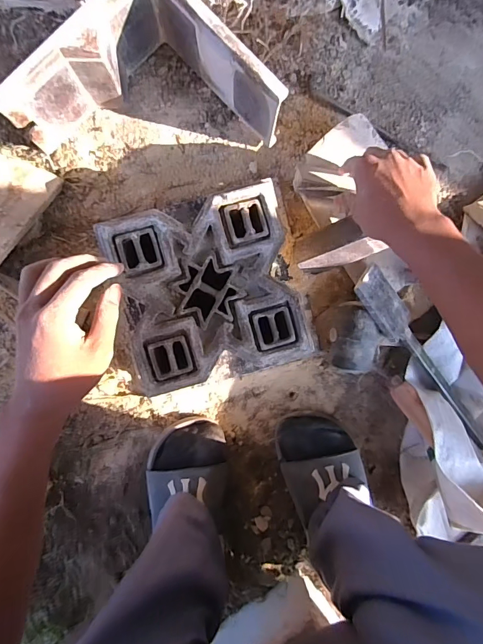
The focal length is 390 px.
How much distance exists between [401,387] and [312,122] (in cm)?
38.6

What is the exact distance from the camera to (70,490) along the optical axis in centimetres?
56.5

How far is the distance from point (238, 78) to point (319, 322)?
0.33 metres

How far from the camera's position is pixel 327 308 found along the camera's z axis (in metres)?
0.56

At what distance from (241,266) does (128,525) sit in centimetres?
42.3

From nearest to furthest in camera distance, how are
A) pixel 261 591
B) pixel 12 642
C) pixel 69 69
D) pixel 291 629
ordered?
pixel 12 642 → pixel 69 69 → pixel 291 629 → pixel 261 591

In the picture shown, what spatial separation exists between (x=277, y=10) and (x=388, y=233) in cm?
34.3

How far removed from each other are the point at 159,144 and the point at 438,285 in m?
0.40

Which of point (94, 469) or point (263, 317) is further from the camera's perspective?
point (94, 469)

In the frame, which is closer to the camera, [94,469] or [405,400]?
[405,400]

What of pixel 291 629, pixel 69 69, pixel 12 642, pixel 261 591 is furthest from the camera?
pixel 261 591

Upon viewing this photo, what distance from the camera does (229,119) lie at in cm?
53.1

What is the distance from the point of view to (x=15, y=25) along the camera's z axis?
50.6cm

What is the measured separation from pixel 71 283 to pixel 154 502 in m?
0.36

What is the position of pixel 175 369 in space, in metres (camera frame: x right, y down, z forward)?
(-0.073, 0.052, 0.427)

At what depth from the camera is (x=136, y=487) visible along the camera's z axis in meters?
0.58

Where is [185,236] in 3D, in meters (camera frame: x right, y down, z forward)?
(-0.059, -0.091, 0.412)

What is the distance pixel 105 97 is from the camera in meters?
0.49

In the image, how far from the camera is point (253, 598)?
1.845 feet

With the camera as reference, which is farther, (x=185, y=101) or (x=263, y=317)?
(x=185, y=101)

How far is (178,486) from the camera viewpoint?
523 mm

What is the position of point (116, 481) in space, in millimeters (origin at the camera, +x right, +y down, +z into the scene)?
(-185, 237, 573)

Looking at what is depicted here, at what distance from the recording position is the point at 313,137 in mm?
539
